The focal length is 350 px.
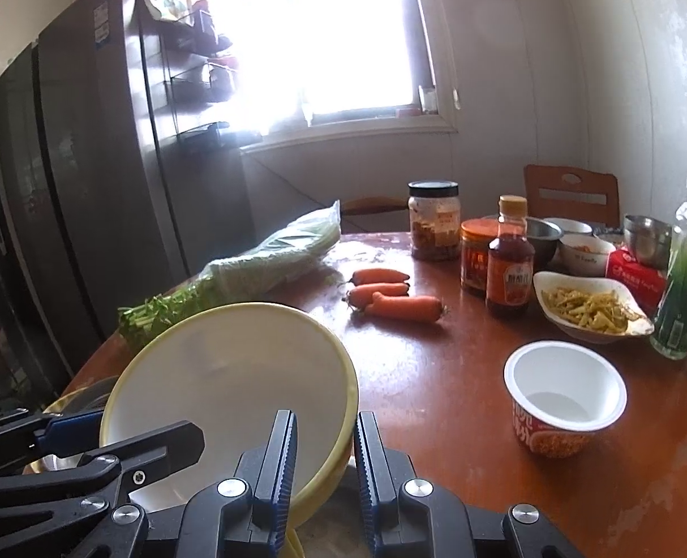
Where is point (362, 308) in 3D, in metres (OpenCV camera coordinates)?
(0.025, 0.038, 0.463)

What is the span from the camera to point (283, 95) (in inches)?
54.99

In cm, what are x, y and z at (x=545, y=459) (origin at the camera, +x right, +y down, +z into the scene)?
(16.4, 13.6, 21.7)

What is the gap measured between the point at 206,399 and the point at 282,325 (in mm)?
56

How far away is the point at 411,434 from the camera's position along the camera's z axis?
0.875 feet

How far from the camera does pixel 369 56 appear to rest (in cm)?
130.4

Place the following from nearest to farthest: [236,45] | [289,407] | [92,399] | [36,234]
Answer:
[289,407] < [92,399] < [36,234] < [236,45]

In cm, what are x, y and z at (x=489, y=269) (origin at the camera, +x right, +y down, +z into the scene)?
(18.7, -1.7, 42.3)

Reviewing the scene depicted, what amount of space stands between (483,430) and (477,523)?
0.23 meters

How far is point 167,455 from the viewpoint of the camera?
103 millimetres

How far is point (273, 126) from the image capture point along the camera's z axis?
4.732ft

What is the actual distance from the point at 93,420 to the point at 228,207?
4.248 feet

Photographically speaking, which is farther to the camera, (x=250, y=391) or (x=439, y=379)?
(x=439, y=379)

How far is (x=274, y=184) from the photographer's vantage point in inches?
58.20

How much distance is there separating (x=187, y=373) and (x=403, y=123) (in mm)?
1393

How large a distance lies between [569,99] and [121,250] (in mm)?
1817

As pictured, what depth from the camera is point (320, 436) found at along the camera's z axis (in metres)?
0.14

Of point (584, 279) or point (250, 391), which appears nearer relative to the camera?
point (250, 391)

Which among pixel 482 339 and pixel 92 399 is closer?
pixel 92 399

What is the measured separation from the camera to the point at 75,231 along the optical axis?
961 mm

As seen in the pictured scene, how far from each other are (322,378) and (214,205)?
47.61 inches

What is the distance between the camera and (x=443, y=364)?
0.35m

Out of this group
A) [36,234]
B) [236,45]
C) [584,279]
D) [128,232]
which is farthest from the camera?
[236,45]
